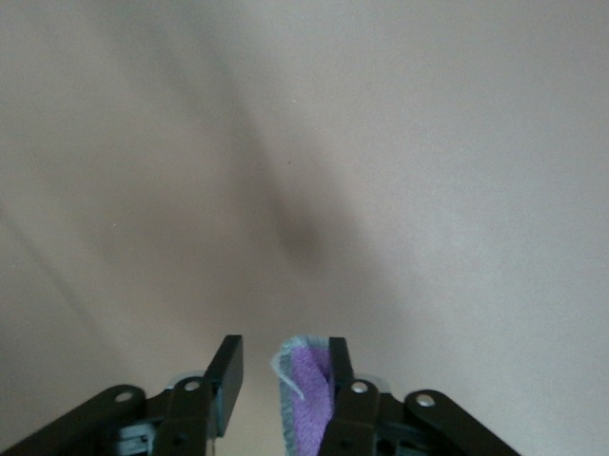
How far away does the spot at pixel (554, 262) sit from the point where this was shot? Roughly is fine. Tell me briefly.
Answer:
Close to 40 centimeters.
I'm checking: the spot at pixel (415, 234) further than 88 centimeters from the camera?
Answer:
no
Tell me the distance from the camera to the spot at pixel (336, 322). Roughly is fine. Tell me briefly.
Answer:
About 45 centimeters from the camera.
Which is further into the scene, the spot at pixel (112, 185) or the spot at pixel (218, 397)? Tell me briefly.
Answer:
Looks like the spot at pixel (112, 185).
